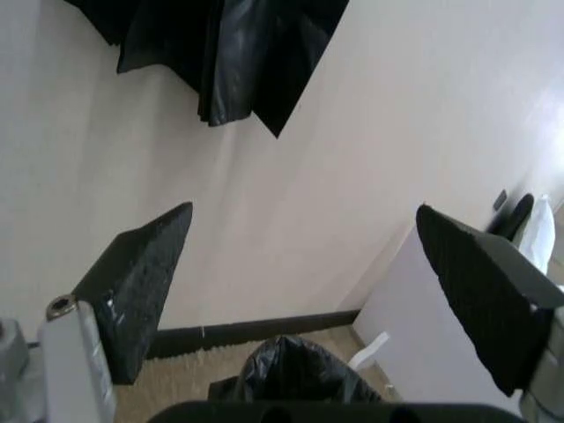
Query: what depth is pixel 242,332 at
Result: about 700 mm
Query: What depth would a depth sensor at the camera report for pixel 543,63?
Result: about 933 mm
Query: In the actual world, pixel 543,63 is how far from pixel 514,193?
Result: about 699 mm
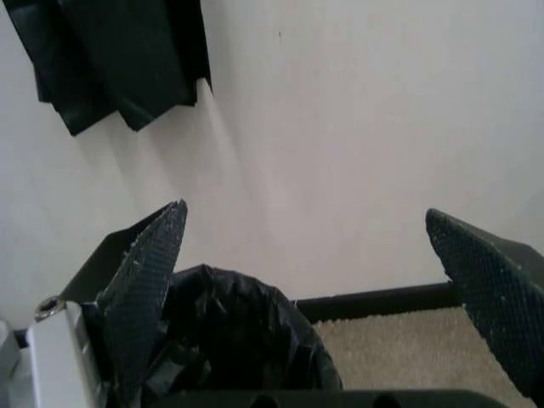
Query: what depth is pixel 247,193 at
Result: about 479 mm
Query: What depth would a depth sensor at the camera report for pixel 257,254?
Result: about 533 mm
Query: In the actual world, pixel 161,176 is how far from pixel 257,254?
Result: about 206 mm
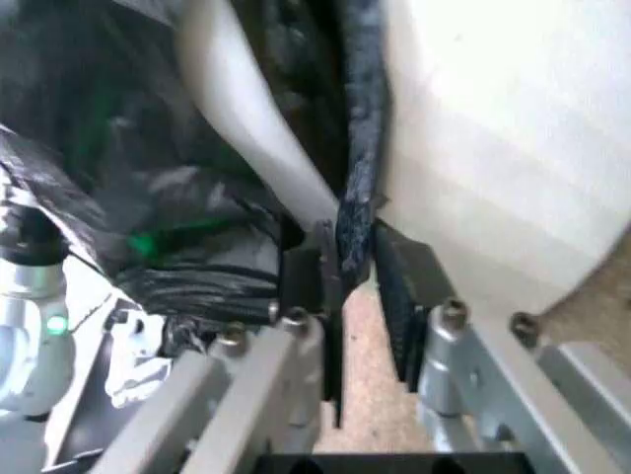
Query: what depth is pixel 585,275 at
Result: about 177 mm
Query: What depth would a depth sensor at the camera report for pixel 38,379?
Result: about 357 mm
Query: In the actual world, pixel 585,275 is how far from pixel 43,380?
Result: about 506 mm
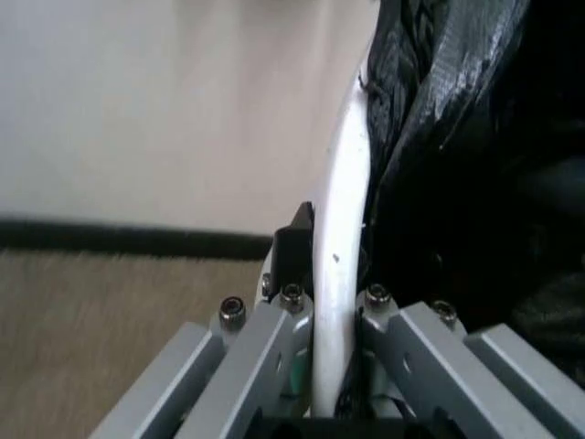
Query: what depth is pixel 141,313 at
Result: about 458 mm
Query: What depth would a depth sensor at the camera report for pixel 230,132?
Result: about 427 mm
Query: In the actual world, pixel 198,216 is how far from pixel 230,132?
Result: about 135 mm
